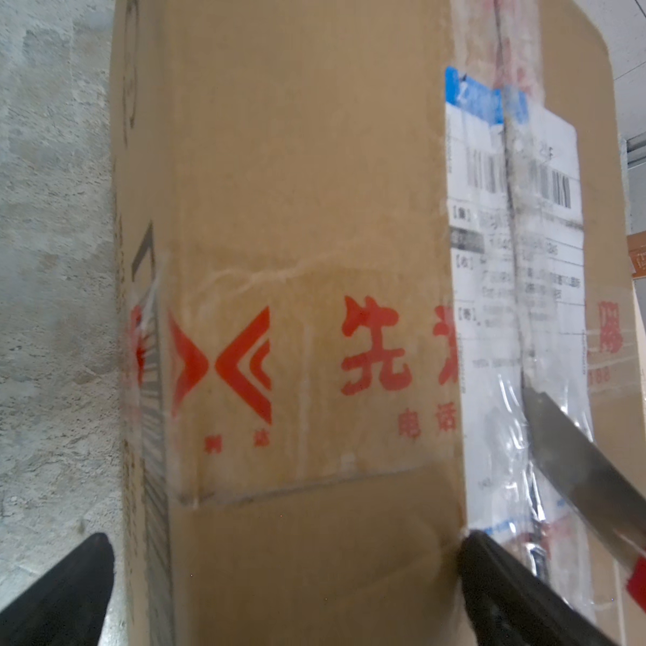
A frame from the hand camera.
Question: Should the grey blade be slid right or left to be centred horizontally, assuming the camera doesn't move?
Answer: Left.

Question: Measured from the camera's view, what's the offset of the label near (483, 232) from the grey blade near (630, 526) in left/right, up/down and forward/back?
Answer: Left by 0.034 m / up by 0.075 m / forward by 0.010 m.

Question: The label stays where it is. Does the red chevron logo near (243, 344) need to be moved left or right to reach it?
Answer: Right.

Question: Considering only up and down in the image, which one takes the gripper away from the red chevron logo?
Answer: Down.

